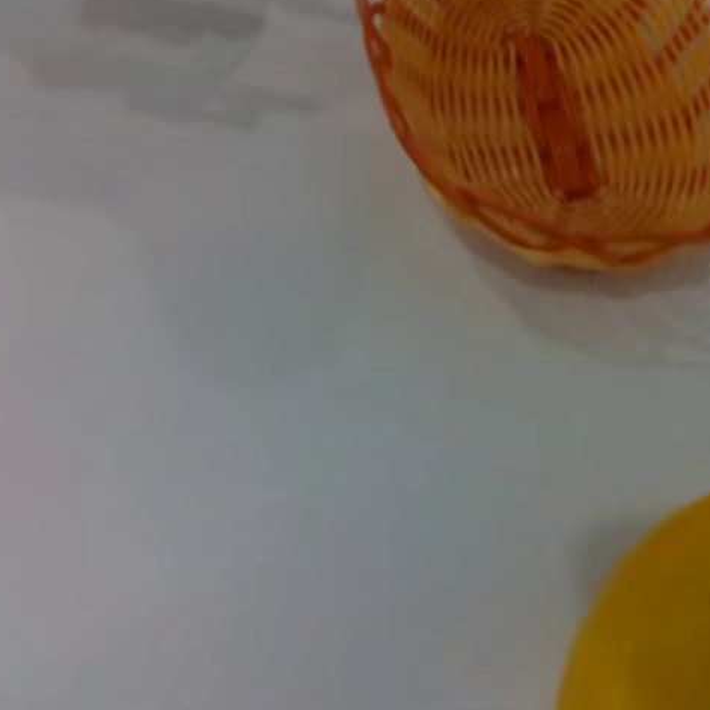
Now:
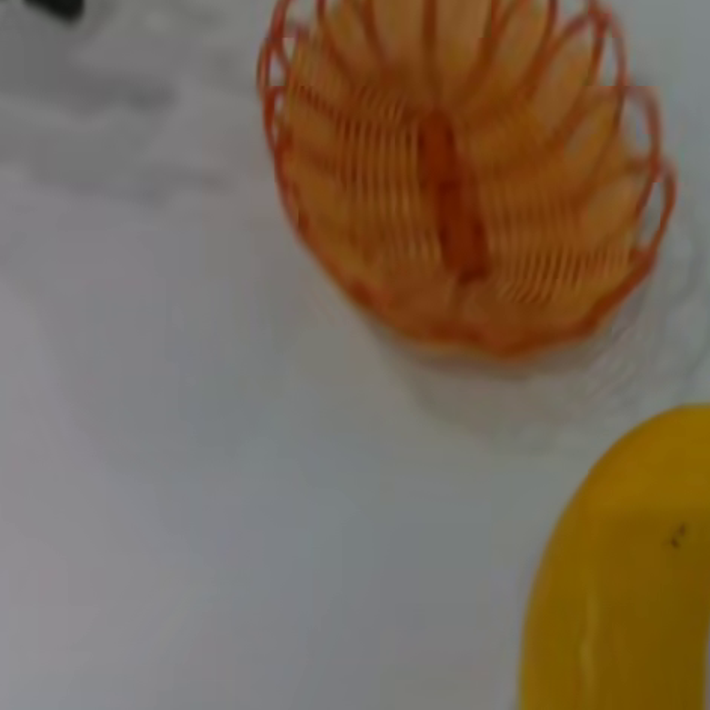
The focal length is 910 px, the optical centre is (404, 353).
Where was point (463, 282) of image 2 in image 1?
[567, 200]
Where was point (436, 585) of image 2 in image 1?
[547, 502]
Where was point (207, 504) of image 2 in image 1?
[309, 421]
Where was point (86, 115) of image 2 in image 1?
[181, 51]
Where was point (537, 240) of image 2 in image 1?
[646, 155]
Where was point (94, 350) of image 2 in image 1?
[193, 274]
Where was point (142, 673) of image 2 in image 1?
[249, 584]
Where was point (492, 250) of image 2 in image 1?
[598, 168]
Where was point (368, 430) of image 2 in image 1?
[472, 349]
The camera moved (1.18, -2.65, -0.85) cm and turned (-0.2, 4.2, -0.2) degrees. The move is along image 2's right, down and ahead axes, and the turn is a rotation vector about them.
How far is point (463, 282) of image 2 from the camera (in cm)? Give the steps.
Match in image 1: (567, 200)
Lens distortion: small
Without the rotation = (567, 200) rotated by (0.2, -4.2, 0.2) degrees = (500, 199)
Shift in y = 199 − 282 = -83 px
Pixels from centre = 199 − 353 = -154 px
Depth = (focal length × move down − pixels from centre × move ahead) ÷ shift = (910 × (-2.65) − (-154) × (-0.85)) ÷ (-83) = (-2411.5 − 130.9) ÷ (-83) = -2542.4 ÷ (-83) = 30.6 cm
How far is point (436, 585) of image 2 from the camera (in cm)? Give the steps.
Match in image 1: (547, 502)
Lens distortion: small
Without the rotation = (547, 502) rotated by (0.2, -4.2, 0.2) degrees = (479, 498)
Shift in y = 498 − 585 = -87 px
Pixels from centre = 498 − 353 = 145 px
Depth = (focal length × move down − pixels from centre × move ahead) ÷ shift = (910 × (-2.65) − 145 × (-0.85)) ÷ (-87) = (-2411.5 − (-123.25)) ÷ (-87) = -2288.25 ÷ (-87) = 26.3 cm
